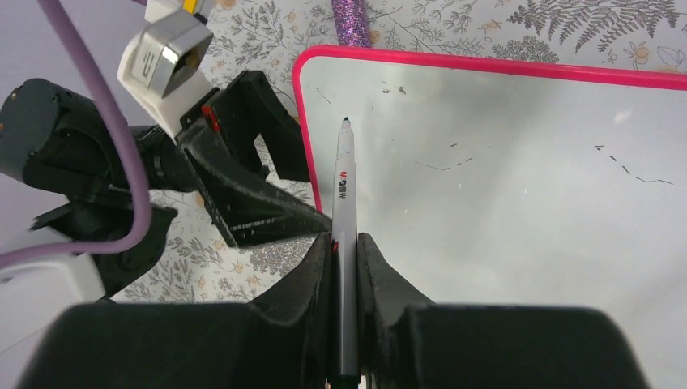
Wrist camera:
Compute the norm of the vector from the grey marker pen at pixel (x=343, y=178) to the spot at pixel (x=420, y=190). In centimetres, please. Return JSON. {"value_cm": 11.1}
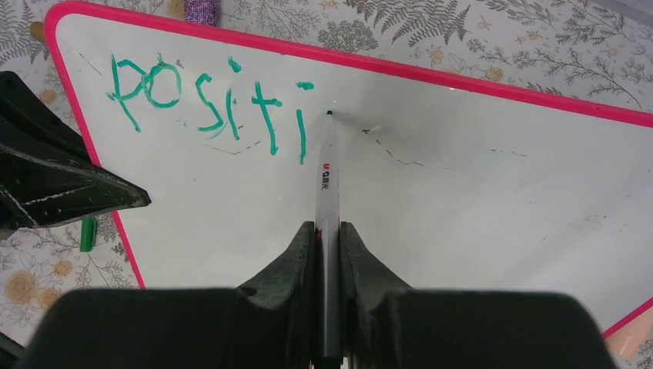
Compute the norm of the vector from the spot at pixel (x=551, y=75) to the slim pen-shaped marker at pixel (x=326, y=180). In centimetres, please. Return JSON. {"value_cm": 39.1}
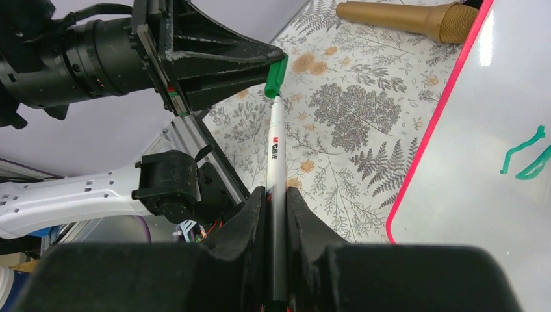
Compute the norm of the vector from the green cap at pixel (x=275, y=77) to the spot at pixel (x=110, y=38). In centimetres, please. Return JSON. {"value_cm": 12.7}
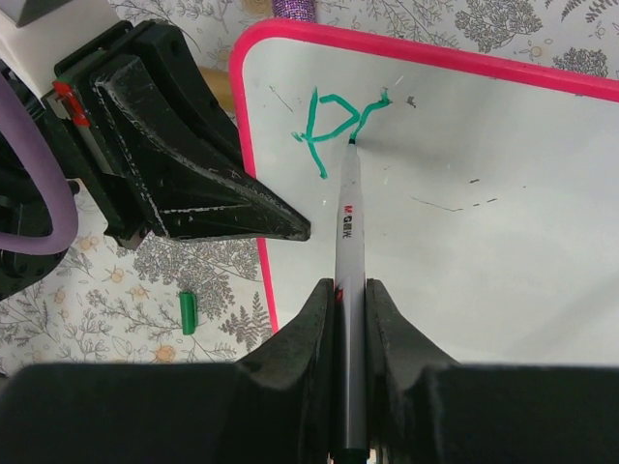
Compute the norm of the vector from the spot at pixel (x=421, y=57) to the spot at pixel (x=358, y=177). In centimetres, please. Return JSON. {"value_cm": 5.1}
